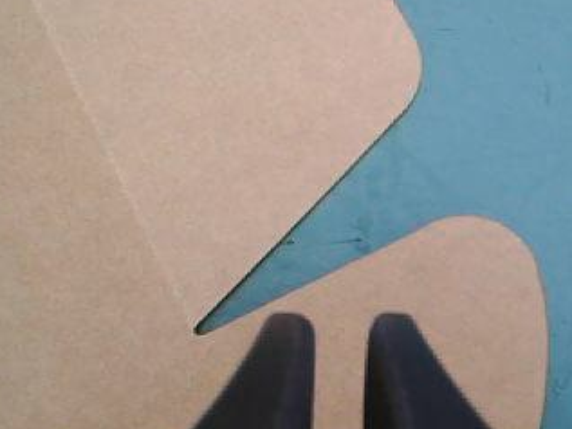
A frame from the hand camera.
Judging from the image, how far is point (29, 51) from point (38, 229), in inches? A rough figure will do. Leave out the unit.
2

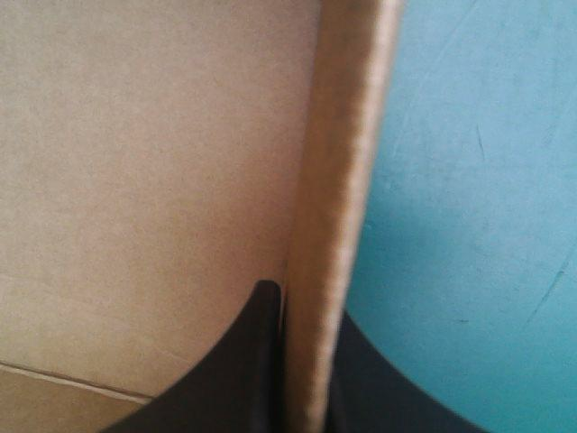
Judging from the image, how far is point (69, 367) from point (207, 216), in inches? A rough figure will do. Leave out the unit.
3

